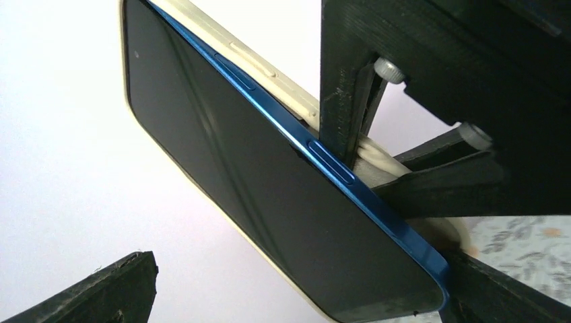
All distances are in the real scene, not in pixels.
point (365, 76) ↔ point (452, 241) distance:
6 cm
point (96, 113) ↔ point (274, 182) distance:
33 cm
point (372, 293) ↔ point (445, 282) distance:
3 cm
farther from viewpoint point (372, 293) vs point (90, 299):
point (372, 293)
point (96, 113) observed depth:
34 cm
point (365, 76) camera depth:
7 cm
